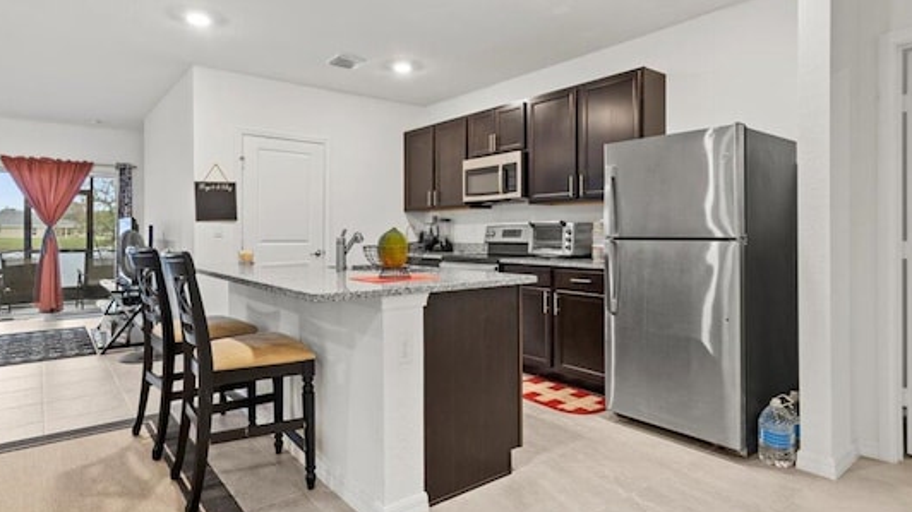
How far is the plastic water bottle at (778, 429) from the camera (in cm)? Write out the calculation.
Endpoints: (780, 394), (780, 467)
Physical span ≈ 35.9 cm
Apparent span = 467 − 394 = 73 px
Focal length ≈ 540 px
Depth = focal length × physical span ÷ apparent span = 540 × 35.9 ÷ 73 = 265.6 cm
